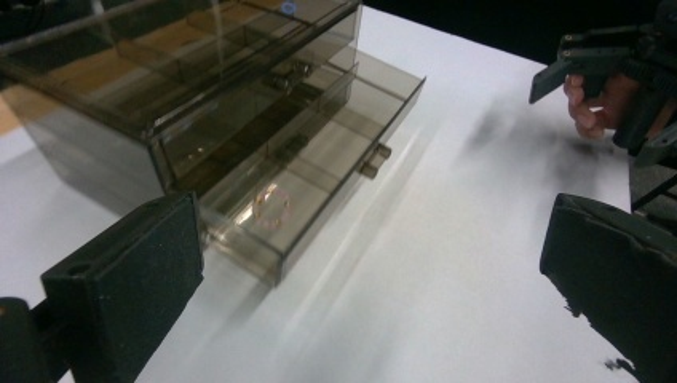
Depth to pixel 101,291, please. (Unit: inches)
2.2
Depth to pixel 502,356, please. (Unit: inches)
8.5
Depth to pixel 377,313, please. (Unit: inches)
8.9
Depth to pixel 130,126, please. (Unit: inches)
6.4
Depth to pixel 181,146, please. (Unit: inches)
7.0
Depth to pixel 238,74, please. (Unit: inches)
8.0
